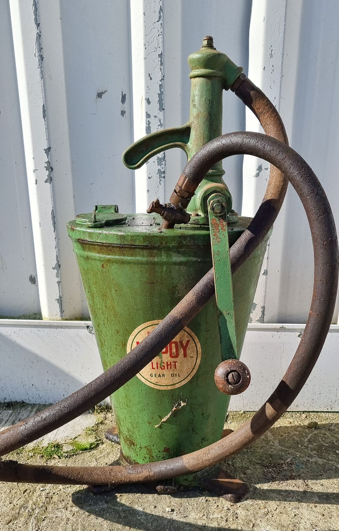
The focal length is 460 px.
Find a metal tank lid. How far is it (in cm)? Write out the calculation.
Pixel: (140, 229)
Opposite edges: (67, 225), (239, 235)
Apparent span = √((239 - 67)² + (235 - 225)²) = 172 px
True span ≈ 27.3 cm
Depth = focal length × true span / apparent span = 460 × 27.3 / 172 = 73.0 cm
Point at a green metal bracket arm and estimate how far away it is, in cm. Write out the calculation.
Pixel: (223, 275)
Opposite edges: (215, 194), (229, 358)
Apparent span = √((229 - 215)² + (358 - 194)²) = 165 px
True span ≈ 23.4 cm
Depth = focal length × true span / apparent span = 460 × 23.4 / 165 = 65.2 cm
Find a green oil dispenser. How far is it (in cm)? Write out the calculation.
Pixel: (163, 278)
Opposite edges: (157, 460), (207, 36)
Apparent span = √((207 - 157)² + (460 - 36)²) = 427 px
True span ≈ 70.2 cm
Depth = focal length × true span / apparent span = 460 × 70.2 / 427 = 75.6 cm
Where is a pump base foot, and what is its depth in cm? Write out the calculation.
Pixel: (225, 486)
Opposite edges: (203, 478), (246, 493)
Apparent span = √((246 - 203)² + (493 - 478)²) = 46 px
True span ≈ 8.5 cm
Depth = focal length × true span / apparent span = 460 × 8.5 / 46 = 85.0 cm
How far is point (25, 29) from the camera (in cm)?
100.0
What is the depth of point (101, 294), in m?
0.78
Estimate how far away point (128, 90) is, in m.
1.05
